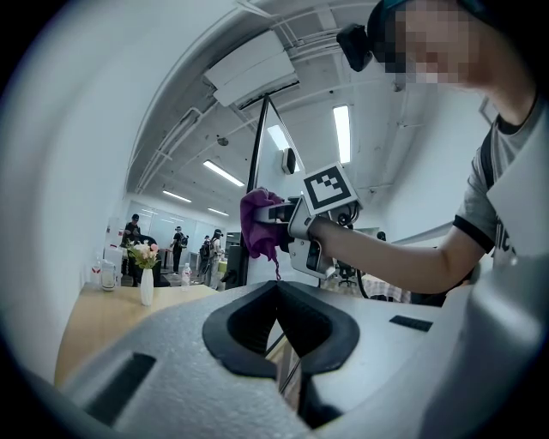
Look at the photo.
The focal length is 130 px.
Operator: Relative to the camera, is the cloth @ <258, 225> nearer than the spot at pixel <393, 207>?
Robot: yes
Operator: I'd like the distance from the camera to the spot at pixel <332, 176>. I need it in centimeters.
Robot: 16.6 centimeters
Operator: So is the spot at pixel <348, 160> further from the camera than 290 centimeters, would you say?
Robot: no
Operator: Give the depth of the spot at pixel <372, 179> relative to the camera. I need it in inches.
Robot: 127.2 inches
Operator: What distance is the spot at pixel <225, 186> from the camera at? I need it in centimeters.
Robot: 478.1 centimeters
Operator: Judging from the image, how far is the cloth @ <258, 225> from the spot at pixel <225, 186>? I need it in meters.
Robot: 5.045 meters
